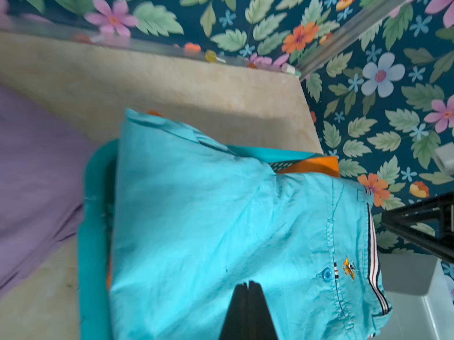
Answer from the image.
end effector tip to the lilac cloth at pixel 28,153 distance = 25.6 centimeters
